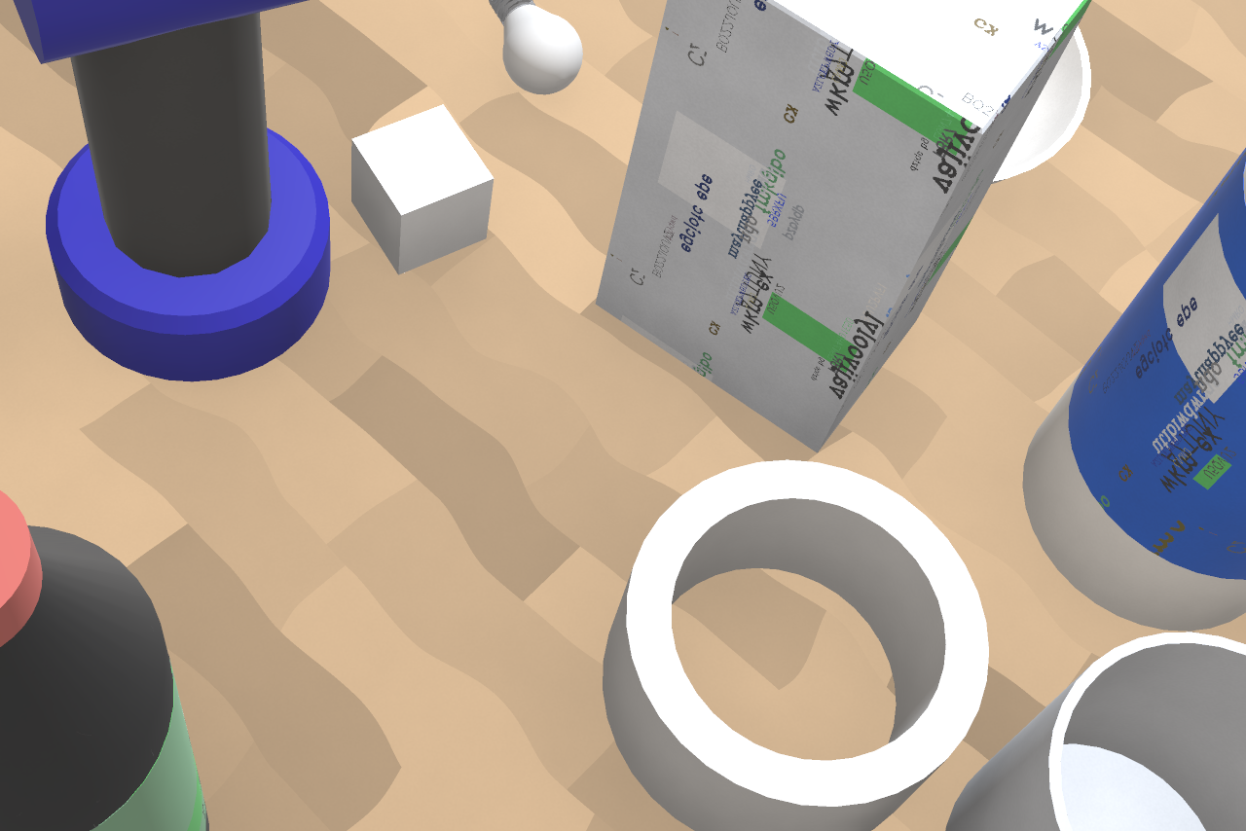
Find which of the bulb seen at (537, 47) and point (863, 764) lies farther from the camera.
bulb seen at (537, 47)
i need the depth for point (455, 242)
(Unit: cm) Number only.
55.0
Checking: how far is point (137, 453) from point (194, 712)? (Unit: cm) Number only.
8.4
